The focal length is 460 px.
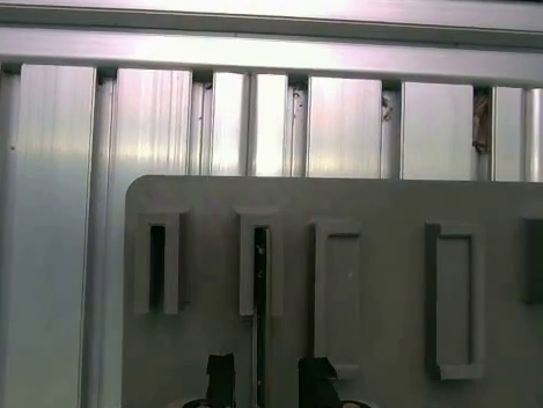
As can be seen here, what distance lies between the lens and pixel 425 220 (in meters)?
0.188

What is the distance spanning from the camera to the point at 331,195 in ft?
0.605

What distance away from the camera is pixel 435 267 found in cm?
18.1

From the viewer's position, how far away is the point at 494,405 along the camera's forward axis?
0.622ft

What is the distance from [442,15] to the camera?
0.199m

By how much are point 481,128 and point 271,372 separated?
0.443 ft

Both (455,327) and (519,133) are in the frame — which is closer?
(455,327)

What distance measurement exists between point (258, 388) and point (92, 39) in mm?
155

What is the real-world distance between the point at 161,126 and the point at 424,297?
12.6cm

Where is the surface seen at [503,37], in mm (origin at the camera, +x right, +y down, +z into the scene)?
(99, -72, 203)

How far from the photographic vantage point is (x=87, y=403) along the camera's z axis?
0.181m

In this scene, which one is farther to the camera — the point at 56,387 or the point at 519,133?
the point at 519,133

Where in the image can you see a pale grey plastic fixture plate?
(388, 213)

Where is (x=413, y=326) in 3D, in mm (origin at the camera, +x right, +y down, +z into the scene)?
(56, 48, 186)

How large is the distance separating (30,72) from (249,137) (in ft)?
0.311

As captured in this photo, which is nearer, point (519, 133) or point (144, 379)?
point (144, 379)

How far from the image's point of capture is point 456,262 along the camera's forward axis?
18.1 cm

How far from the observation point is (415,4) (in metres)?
0.198
